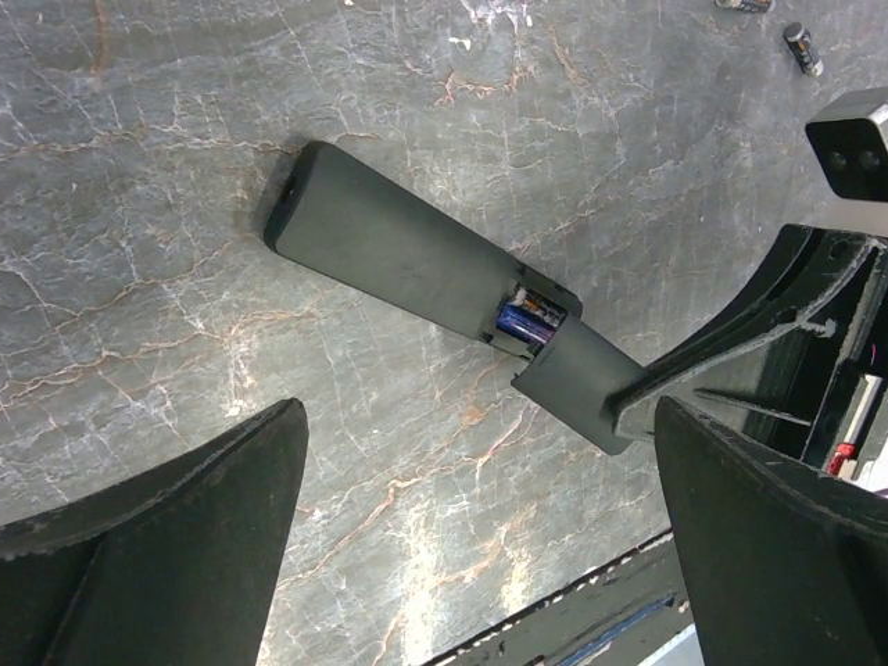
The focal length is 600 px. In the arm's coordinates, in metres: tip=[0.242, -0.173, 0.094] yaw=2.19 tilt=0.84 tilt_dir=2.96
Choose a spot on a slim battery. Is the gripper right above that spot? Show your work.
Slim battery: at (798, 38)
Where the gripper would land: (327, 325)
Offset right in the image ≈ 0.293 m
Offset up in the image ≈ 0.114 m
Image right, in the arm's axes = (cos(yaw), sin(yaw)) = (cos(2.19), sin(2.19)) = (-0.580, 0.814)
Image up, in the arm's axes = (-sin(yaw), cos(yaw)) = (-0.814, -0.580)
Move = offset right × image right + offset up × image up = 0.293 × (-0.580, 0.814) + 0.114 × (-0.814, -0.580) = (-0.263, 0.172) m
Target = tip + move = (0.242, -0.173) + (-0.263, 0.172) = (-0.021, -0.001) m
Length of the move = √((-0.263)² + 0.172²) = 0.314 m
Lined up (within 0.02 m)? 0.314 ≥ 0.02, so no
